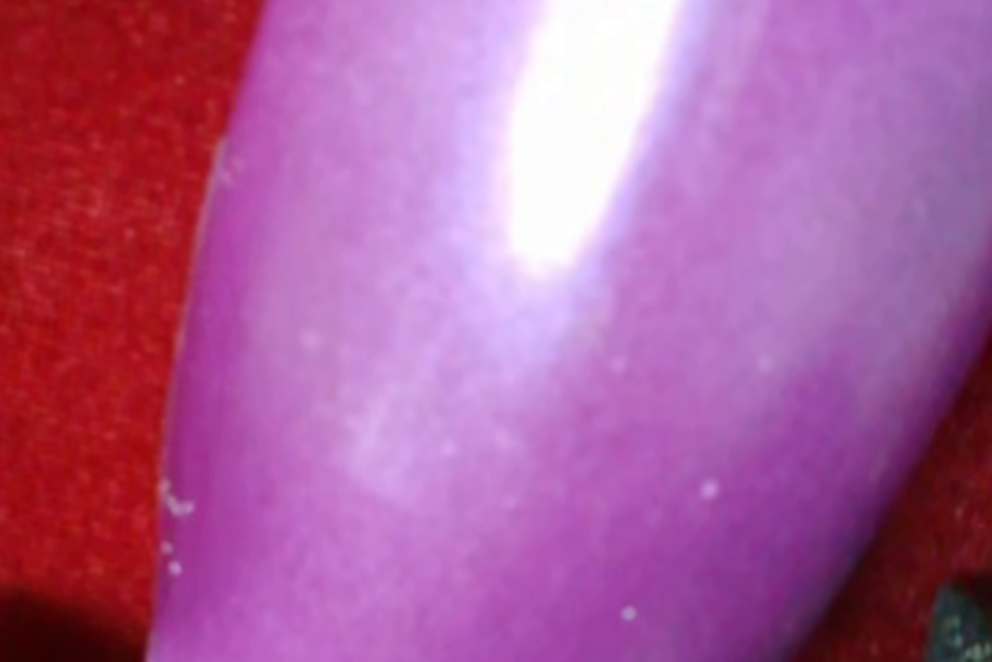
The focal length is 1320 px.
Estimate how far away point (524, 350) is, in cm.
7.1
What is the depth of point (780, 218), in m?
0.07
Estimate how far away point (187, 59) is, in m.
0.12
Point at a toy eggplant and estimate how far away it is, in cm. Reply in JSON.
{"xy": [639, 174], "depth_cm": 6.8}
